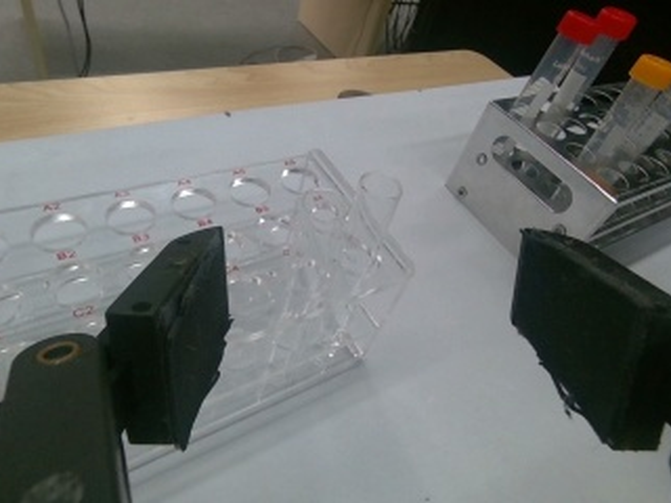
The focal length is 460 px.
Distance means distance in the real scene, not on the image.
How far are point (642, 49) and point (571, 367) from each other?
1.14 m

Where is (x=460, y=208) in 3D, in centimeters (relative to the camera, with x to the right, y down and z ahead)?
(9.1, -3.1, 33.4)

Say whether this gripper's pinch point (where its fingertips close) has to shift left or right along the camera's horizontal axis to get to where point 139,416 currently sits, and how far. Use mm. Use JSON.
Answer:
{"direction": "left", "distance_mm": 38}

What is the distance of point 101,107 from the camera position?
34.7cm

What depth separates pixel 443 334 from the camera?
25.4 centimetres

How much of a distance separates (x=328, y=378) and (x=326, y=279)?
7.1 cm

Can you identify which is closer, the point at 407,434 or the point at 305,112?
the point at 407,434

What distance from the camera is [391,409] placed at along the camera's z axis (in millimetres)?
216

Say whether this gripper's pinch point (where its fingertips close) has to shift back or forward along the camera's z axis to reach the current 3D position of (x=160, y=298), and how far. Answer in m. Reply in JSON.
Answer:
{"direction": "back", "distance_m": 0.042}

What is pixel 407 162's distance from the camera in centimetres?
35.7

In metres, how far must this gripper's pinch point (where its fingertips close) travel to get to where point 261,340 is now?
0.08

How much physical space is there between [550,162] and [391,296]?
0.501ft

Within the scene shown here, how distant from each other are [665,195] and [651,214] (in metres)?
0.02

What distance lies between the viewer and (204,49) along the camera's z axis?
5.994 feet

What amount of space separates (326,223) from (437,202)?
0.17 m

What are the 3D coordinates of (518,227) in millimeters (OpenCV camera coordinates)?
(121, -16, 303)

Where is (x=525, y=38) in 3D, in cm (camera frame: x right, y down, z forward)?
(49.1, -55.2, 118.4)

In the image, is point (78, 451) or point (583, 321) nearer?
point (78, 451)

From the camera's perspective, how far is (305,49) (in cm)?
203.9

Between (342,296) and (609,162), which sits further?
(609,162)

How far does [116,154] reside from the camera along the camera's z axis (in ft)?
0.94

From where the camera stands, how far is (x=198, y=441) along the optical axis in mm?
186

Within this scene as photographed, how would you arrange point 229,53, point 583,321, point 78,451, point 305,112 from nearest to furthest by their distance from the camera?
point 78,451 < point 583,321 < point 305,112 < point 229,53

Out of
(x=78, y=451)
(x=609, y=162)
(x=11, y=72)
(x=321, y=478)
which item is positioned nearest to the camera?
(x=78, y=451)

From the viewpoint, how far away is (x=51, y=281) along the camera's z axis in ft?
0.46

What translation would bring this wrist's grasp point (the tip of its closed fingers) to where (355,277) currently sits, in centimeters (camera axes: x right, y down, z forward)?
(0.0, 0.8, 6.2)

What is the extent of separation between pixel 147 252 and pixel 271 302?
0.05 metres
